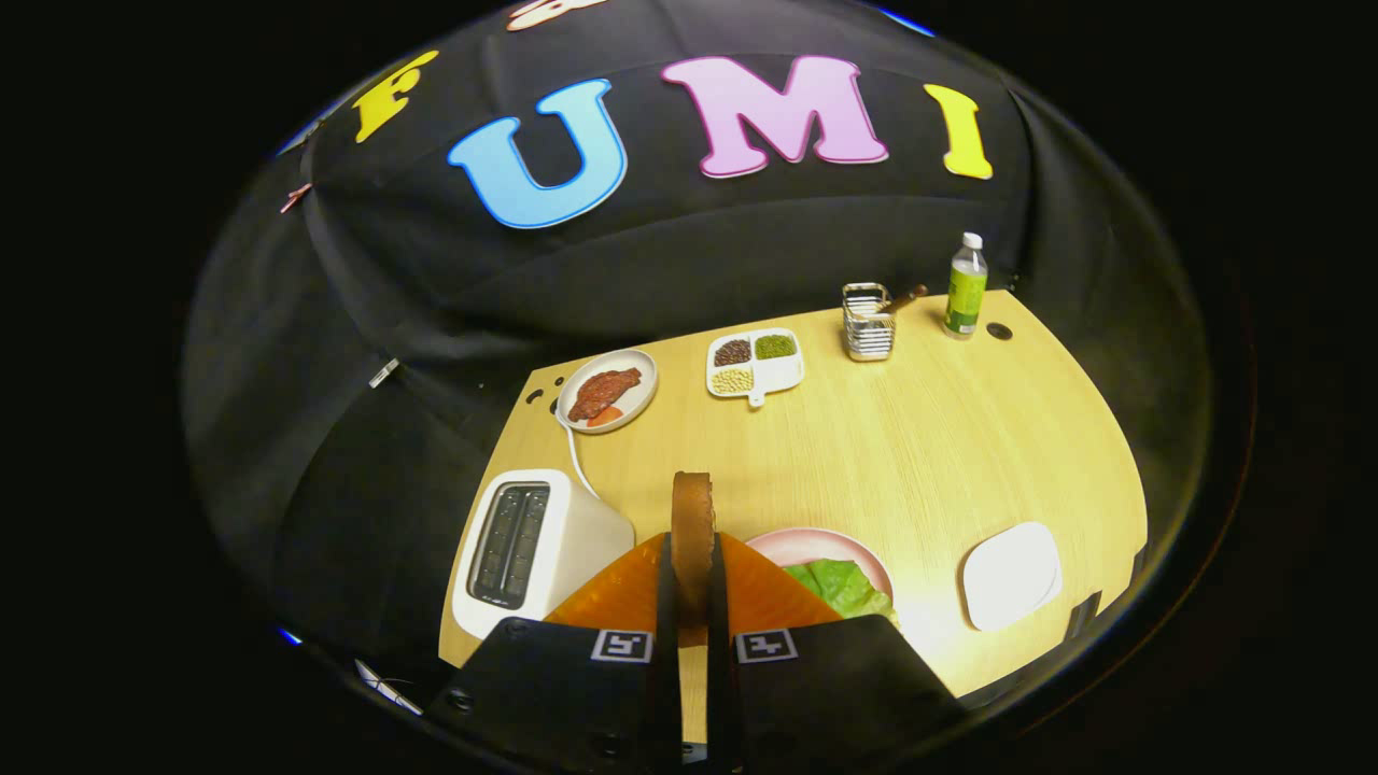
> Suppose this picture is shown in an ordinary, unmirrored preview. Does the white toaster appear on the left or right side of the leafy greens?
(1) left (2) right
(1)
> If the photo were cut vertically halfway between the white toaster and the leafy greens, would the leafy greens be on the left or right piece?
(1) left (2) right
(2)
